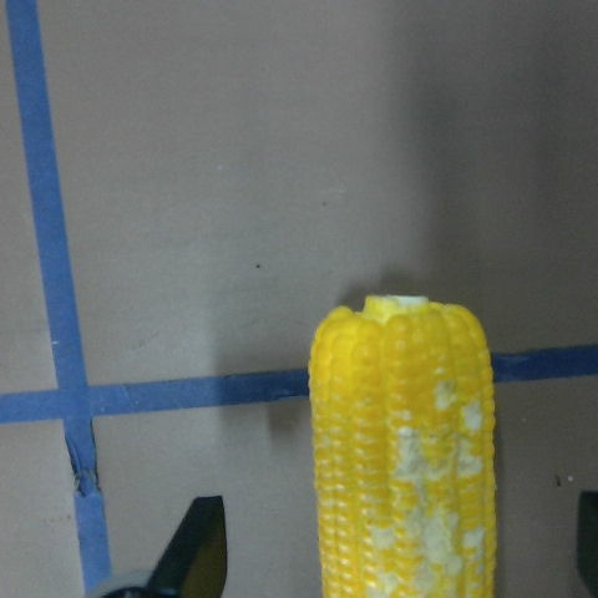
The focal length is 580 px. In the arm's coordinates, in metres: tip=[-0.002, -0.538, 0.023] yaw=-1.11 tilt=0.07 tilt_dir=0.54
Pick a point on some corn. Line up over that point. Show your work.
Corn: at (400, 368)
Where the gripper would land: (397, 508)
Error right in the image ≈ 0.000 m
Error up in the image ≈ 0.042 m
Image right, in the arm's axes = (cos(yaw), sin(yaw)) = (cos(-1.11), sin(-1.11)) = (0.445, -0.896)
Image up, in the arm's axes = (-sin(yaw), cos(yaw)) = (0.896, 0.445)
Move = error right * image right + error up * image up = 0.000 * (0.445, -0.896) + 0.042 * (0.896, 0.445) = (0.038, 0.019) m
Target = tip + move = (-0.002, -0.538) + (0.038, 0.019) = (0.036, -0.519) m
Distance to move = sqrt(0.038^2 + 0.019^2) = 0.042 m
Lined up before the move (within 0.02 m)? 0.042 >= 0.02, so no
